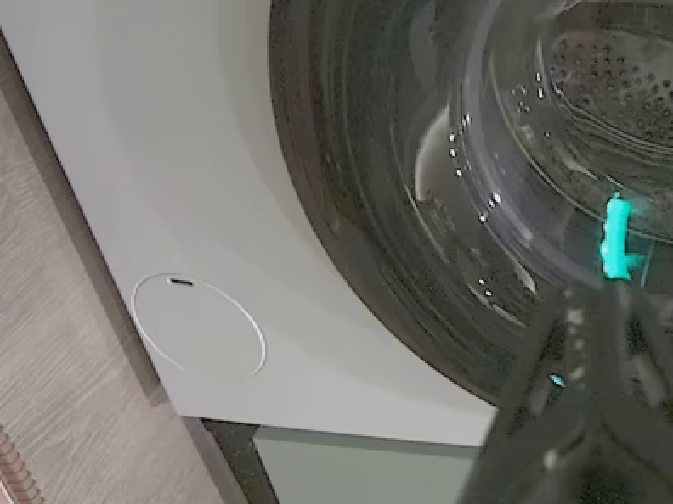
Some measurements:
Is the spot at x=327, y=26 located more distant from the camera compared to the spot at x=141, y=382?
no
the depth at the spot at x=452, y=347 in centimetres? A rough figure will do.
roughly 58 centimeters
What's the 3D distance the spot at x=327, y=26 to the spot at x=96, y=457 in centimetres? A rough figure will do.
roughly 46 centimeters
